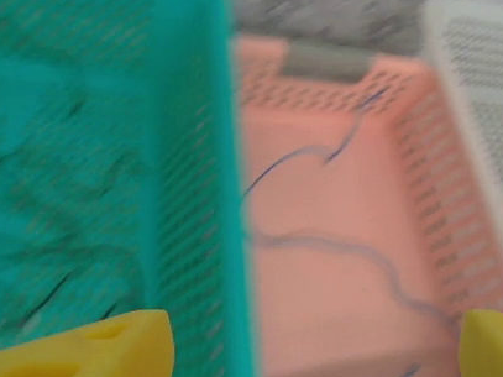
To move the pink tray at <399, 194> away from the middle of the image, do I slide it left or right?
Right
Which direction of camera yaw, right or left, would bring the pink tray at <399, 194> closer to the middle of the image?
Right
